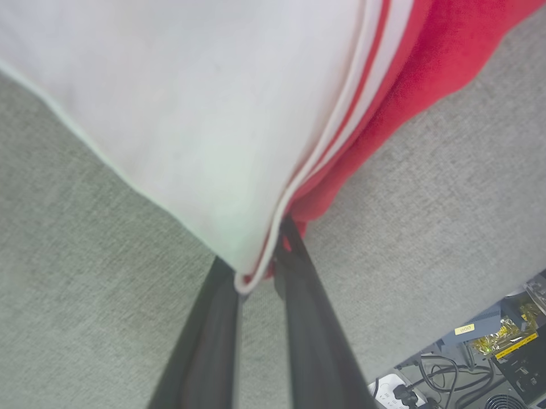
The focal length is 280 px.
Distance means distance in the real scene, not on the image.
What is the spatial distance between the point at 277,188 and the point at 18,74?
0.088 meters

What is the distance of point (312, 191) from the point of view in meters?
0.101

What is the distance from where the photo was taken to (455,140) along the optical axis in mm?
101

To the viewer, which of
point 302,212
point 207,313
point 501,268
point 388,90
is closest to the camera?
point 207,313

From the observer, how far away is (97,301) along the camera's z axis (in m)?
0.125

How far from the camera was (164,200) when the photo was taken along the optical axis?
0.101m

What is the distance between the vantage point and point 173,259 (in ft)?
0.383

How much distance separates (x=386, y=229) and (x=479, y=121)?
0.053 metres

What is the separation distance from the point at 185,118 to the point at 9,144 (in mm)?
64

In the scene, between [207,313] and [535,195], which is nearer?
[207,313]

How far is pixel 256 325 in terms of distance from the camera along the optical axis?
0.138m

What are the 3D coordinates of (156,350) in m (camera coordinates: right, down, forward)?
(-0.059, 0.074, 0.142)

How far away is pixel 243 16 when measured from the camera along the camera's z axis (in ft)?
0.252

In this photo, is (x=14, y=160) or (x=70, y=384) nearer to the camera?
(x=14, y=160)

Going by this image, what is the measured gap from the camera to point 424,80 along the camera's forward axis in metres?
0.084

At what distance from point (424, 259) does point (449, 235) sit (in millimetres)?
16

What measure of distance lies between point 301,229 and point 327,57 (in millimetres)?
62

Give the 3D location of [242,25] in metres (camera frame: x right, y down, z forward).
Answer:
(-0.009, -0.051, 0.078)

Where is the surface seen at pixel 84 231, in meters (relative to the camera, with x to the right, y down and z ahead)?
(-0.074, 0.011, 0.109)

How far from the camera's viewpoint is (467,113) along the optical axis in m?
0.097

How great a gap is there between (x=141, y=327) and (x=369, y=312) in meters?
0.113

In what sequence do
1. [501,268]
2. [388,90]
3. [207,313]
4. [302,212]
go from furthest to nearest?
[501,268] → [302,212] → [388,90] → [207,313]

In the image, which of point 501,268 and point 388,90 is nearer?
point 388,90
